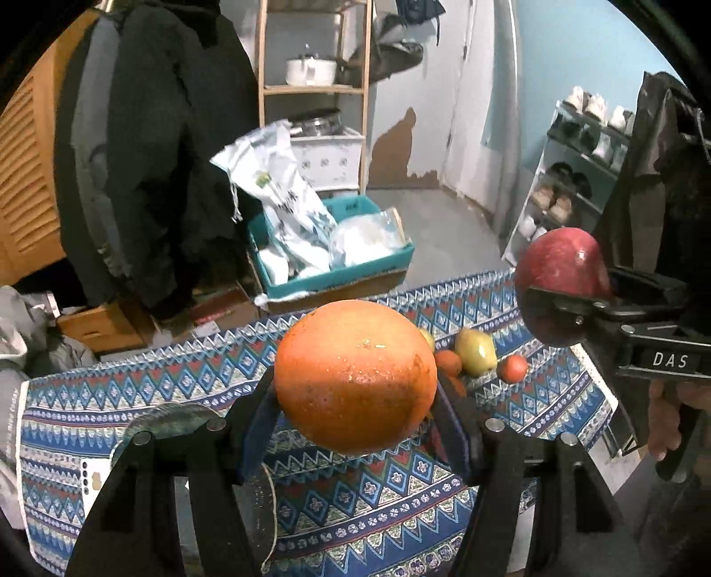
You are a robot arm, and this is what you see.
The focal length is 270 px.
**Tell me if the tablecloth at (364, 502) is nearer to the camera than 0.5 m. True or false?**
true

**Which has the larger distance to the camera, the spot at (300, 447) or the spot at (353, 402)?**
spot at (300, 447)

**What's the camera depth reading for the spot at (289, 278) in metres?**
0.586

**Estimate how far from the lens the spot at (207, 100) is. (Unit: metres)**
0.373

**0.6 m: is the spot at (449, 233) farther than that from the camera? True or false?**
true

